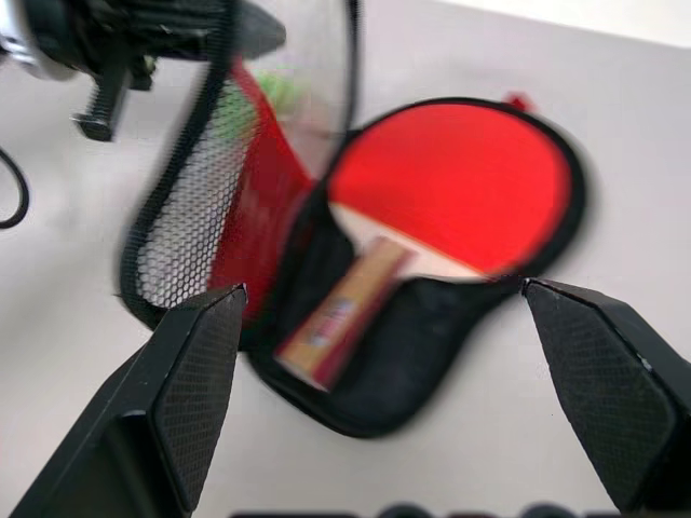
Q: The case at pixel column 432, row 356 to the point at column 390, row 377, how far? (in inches) Leave out the unit.
A: 1.1
Q: Estimate, in the real 3D scene, the distance from the point at column 370, row 390 to the point at column 469, row 268. (in inches) Leave out the unit.
A: 4.0
Q: Guess how far the case at pixel column 432, row 356 is from the lens. (in inches) Leave out the unit.
A: 9.7
Q: Please report how much more distance separates the camera from the point at column 469, row 268 than from the point at column 370, row 390. (in inches) Leave out the unit.
A: 1.5
Q: Depth check: which is nearer the camera, the point at column 390, row 377 or the point at column 450, row 118?
A: point at column 390, row 377
